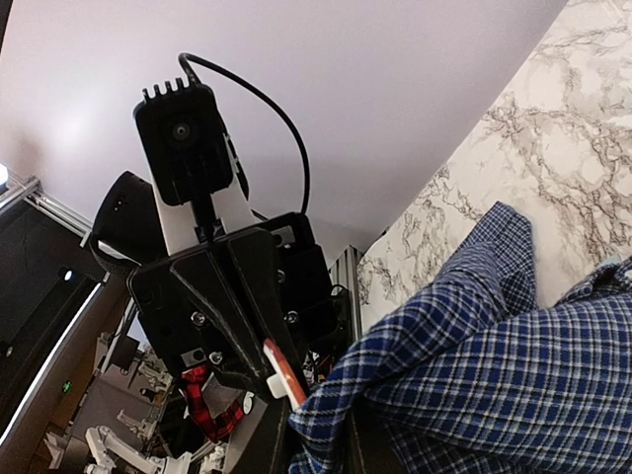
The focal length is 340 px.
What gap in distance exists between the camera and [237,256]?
14.0cm

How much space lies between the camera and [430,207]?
1.568 feet

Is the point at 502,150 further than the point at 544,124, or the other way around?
the point at 502,150

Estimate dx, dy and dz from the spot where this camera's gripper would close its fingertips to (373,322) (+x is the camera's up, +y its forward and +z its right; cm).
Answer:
(-7.2, 37.2, 9.2)

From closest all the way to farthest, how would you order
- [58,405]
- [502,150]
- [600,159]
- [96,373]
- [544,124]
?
1. [600,159]
2. [544,124]
3. [502,150]
4. [96,373]
5. [58,405]

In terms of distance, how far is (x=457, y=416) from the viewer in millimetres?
83

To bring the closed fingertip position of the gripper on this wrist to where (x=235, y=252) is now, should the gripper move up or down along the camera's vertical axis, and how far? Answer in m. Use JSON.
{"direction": "up", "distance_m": 0.044}

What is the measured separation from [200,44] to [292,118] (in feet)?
0.67

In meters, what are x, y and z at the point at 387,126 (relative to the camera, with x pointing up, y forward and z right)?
(0.184, 0.551, 0.136)

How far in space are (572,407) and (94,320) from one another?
5134mm

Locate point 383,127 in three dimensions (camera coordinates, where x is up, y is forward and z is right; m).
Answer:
(0.182, 0.552, 0.129)

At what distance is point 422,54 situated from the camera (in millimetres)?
484

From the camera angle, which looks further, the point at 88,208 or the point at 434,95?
the point at 88,208

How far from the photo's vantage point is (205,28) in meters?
0.47

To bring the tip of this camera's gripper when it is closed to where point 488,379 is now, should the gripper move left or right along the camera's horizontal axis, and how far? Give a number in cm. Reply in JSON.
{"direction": "right", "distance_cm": 5.4}

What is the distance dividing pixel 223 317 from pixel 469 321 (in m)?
0.08

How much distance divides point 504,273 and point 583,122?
18.8 centimetres

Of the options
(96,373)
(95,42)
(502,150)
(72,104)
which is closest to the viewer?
(502,150)

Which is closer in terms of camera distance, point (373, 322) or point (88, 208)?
point (373, 322)

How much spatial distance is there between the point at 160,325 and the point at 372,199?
0.52 m

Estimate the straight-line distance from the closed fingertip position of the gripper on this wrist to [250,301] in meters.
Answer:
0.04

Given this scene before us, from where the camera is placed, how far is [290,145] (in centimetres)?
57.3

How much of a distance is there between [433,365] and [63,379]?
4.94 metres

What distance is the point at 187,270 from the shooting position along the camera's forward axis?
0.14m

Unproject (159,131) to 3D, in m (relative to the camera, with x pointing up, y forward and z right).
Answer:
(0.043, 0.129, -0.062)

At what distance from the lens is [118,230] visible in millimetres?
203

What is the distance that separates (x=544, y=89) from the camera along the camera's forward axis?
33.5cm
